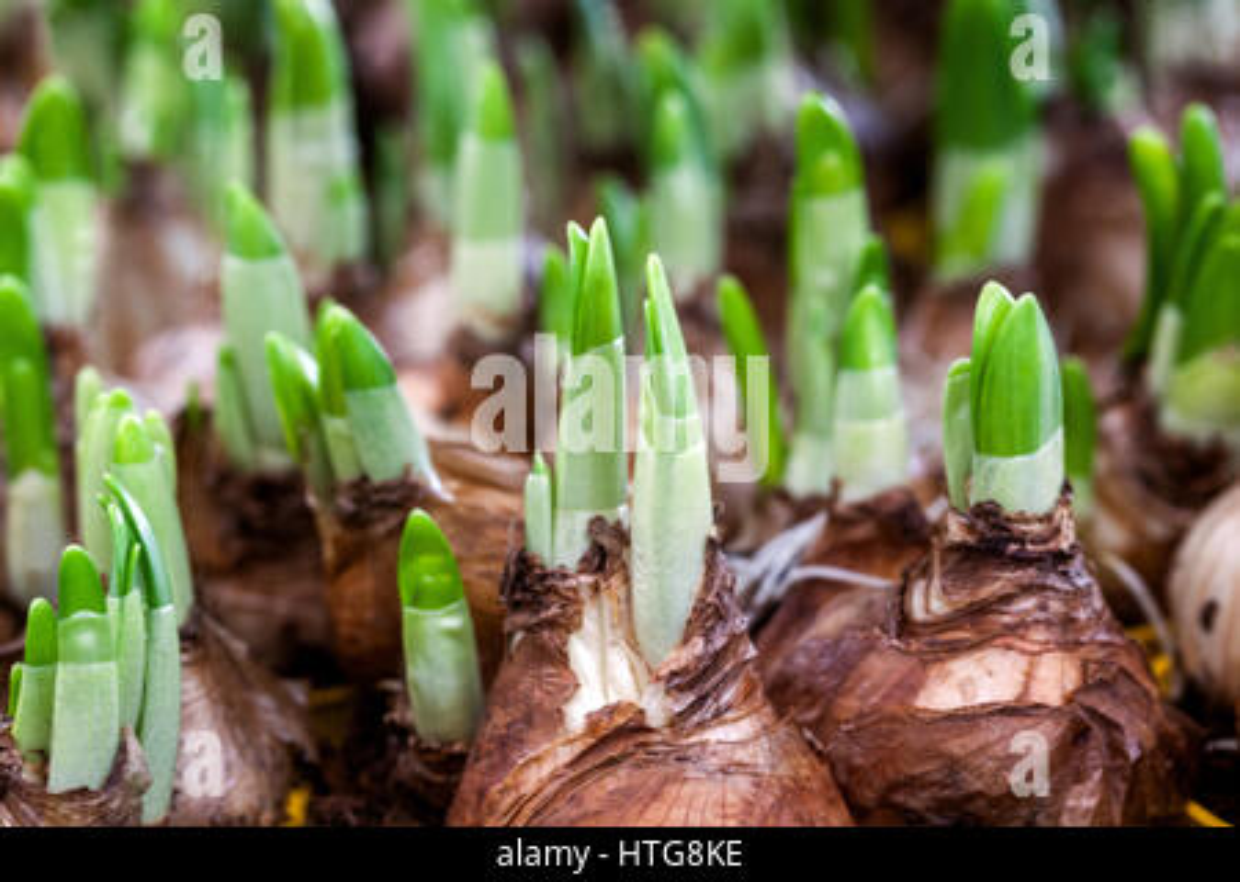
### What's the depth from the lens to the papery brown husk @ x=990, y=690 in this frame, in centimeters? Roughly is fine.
~33 cm

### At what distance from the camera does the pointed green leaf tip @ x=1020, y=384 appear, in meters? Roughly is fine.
~0.32 m

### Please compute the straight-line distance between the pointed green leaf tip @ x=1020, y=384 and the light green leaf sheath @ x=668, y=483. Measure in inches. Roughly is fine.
~2 in

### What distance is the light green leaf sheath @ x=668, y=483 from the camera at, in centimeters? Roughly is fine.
~32 cm

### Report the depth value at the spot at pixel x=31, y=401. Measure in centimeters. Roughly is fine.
~37 cm

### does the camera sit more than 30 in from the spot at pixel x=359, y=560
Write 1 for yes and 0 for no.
0

